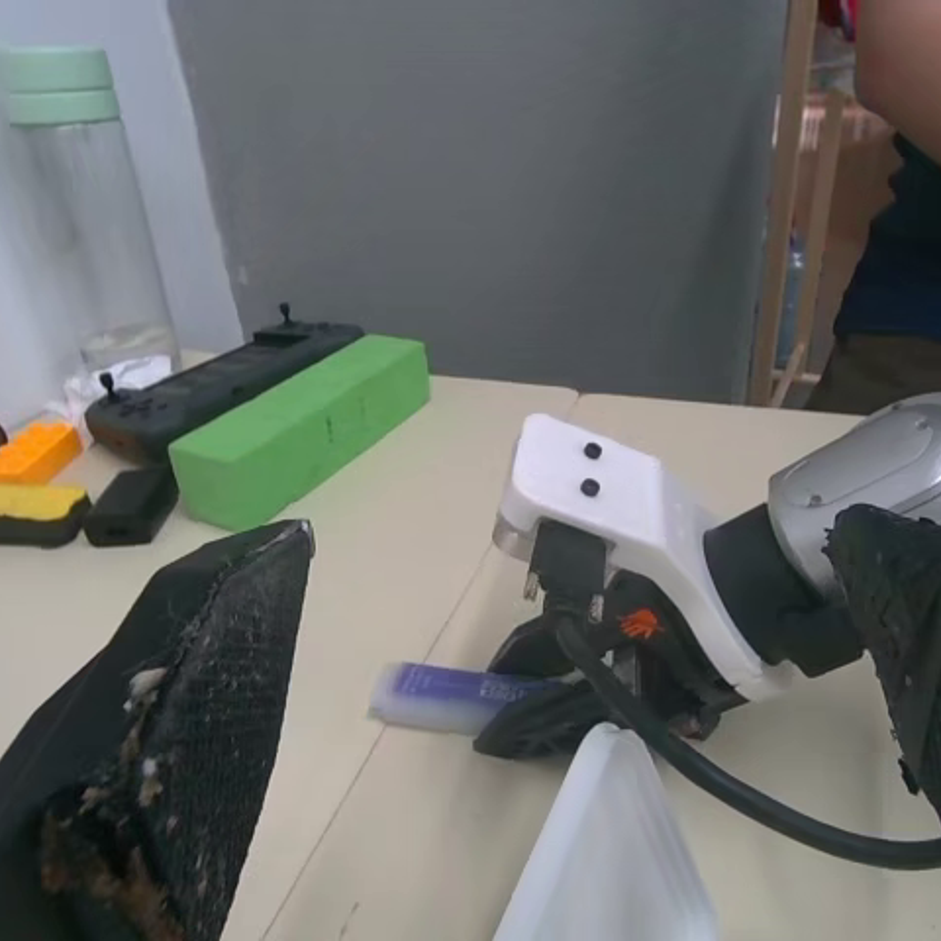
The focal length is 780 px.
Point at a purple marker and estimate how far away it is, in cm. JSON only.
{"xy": [440, 691], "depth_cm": 31.5}
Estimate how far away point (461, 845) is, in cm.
26.3
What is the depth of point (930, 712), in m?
0.08
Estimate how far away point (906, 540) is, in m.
0.09
